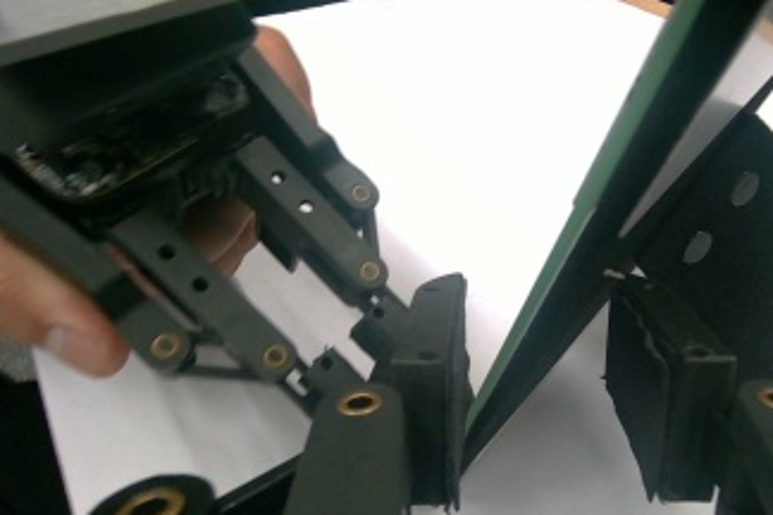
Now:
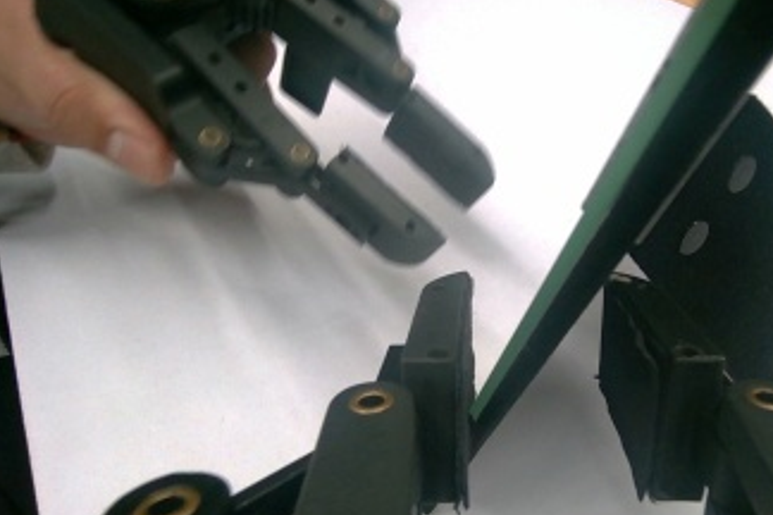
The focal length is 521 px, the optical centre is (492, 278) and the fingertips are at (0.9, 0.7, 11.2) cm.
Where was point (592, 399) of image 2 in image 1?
[598, 405]
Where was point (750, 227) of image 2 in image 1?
[754, 240]
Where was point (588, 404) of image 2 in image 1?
[593, 409]
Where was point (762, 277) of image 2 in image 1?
[766, 284]
